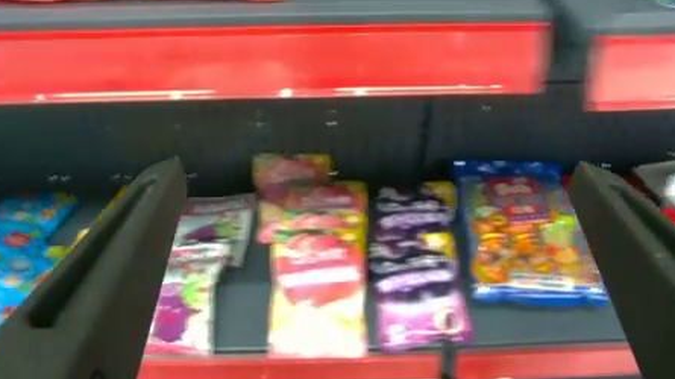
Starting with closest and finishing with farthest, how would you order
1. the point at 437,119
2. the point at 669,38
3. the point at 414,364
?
the point at 669,38, the point at 414,364, the point at 437,119

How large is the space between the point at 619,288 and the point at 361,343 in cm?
50.3

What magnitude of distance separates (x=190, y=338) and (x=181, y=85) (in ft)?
1.237

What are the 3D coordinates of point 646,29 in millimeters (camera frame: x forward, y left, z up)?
(267, -167, 86)

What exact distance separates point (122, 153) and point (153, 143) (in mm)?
53

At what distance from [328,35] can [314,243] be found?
390mm

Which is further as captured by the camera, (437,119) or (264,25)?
(437,119)

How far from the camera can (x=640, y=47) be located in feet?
0.879

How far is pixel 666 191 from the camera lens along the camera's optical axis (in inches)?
26.59

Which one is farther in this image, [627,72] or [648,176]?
[648,176]

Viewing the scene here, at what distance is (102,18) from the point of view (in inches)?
10.97

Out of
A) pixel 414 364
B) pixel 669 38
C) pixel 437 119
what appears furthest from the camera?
pixel 437 119

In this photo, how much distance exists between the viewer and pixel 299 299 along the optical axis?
603mm

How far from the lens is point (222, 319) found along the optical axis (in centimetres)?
60.6

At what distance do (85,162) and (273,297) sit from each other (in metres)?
0.360

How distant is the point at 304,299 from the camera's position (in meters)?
0.603

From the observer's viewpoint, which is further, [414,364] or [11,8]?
[414,364]

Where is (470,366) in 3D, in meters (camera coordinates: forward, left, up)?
(0.579, -0.158, -0.209)

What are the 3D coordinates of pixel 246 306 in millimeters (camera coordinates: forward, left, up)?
(617, 112, -147)

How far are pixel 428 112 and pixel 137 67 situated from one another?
475 millimetres

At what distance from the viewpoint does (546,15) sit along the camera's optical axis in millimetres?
278

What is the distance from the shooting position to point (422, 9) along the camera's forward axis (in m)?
0.282

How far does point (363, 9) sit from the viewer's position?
0.282 metres
